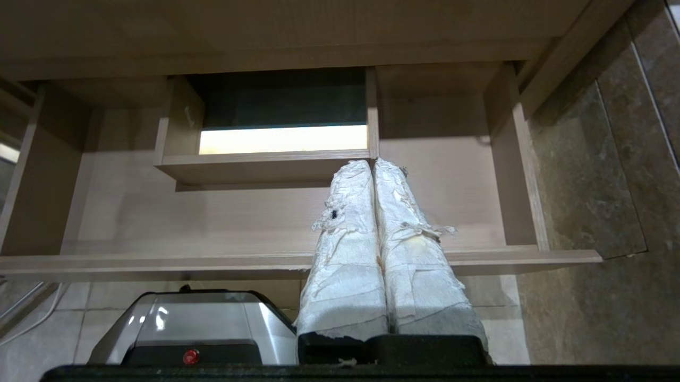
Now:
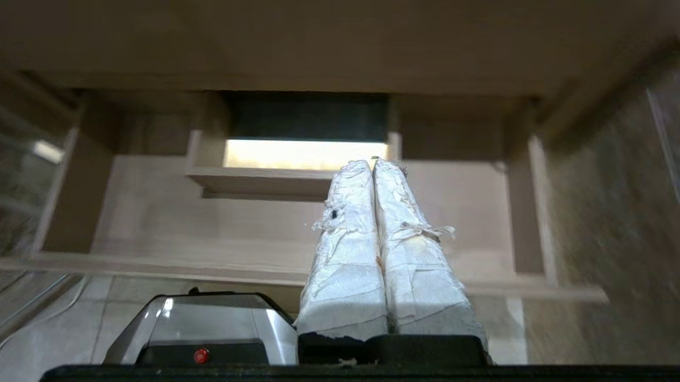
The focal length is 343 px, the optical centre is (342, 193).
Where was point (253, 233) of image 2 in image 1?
[232, 225]
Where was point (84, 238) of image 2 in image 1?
[53, 241]
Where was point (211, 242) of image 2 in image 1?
[188, 237]
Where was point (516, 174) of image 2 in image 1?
[501, 146]
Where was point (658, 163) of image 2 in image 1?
[646, 117]
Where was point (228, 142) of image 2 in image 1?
[202, 132]
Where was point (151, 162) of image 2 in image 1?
[121, 158]
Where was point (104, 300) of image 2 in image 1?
[82, 308]
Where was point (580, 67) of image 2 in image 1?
[560, 24]
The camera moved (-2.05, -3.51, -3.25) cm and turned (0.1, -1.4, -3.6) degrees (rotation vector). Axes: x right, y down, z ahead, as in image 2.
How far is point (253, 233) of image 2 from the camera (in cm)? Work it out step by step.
Match in image 1: (232, 225)
Lens distortion: small
With the camera's turn undone = (232, 225) rotated by (-0.1, 1.4, 3.6) degrees = (239, 219)
Shift in x = 239 - 253 = -14 px
Pixels from centre = 239 - 342 = -103 px
Depth = (focal length * move right - pixels from centre * move ahead) / shift = (343 * (-2.05) - (-103) * (-3.25)) / (-14) = (-703.15 - 334.75) / (-14) = -1037.9 / (-14) = 74.1 cm
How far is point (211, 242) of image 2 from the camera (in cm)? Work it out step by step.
Match in image 1: (188, 237)
Lens distortion: small
With the camera's turn undone = (188, 237) rotated by (-0.1, 1.4, 3.6) degrees = (195, 228)
Shift in x = 195 - 211 = -16 px
Pixels from centre = 195 - 342 = -147 px
Depth = (focal length * move right - pixels from centre * move ahead) / shift = (343 * (-2.05) - (-147) * (-3.25)) / (-16) = (-703.15 - 477.75) / (-16) = -1180.9 / (-16) = 73.8 cm
